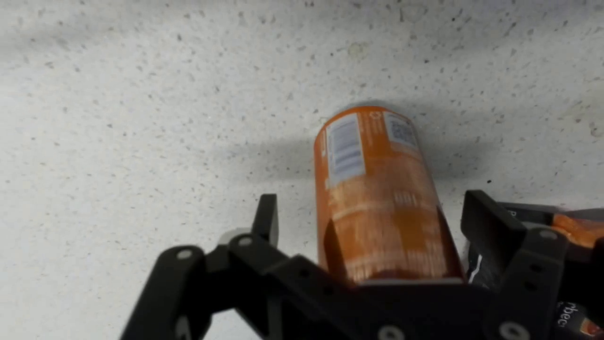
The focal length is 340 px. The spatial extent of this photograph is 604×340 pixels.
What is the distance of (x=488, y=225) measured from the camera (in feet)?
0.45

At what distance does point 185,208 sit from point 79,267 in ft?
0.40

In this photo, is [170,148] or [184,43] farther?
[170,148]

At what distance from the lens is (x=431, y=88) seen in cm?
17.6

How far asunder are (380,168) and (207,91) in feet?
0.31

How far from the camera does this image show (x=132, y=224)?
0.24m

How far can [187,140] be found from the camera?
194mm

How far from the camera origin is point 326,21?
6.00 inches

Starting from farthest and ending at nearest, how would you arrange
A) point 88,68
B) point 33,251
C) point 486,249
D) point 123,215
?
point 33,251 > point 123,215 > point 88,68 > point 486,249

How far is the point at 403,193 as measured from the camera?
139mm

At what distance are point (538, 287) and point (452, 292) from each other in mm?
19

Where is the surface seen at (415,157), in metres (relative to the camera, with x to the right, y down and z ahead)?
(0.050, -0.004, 0.158)

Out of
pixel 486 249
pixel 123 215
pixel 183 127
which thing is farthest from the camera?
pixel 123 215

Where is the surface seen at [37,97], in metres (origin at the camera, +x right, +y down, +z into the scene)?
(-0.135, -0.035, 0.174)

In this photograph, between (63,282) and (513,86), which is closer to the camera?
(513,86)

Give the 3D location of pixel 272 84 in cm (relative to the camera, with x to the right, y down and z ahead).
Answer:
(-1.7, -4.1, 17.2)

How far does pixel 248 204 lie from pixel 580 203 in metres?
0.23

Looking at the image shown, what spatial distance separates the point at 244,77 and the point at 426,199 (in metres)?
0.10

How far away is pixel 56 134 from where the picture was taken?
18.9 cm

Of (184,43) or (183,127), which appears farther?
(183,127)

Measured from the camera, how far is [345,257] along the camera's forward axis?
12.9 cm

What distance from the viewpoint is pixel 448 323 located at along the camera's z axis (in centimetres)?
8.0

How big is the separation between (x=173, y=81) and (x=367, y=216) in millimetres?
114
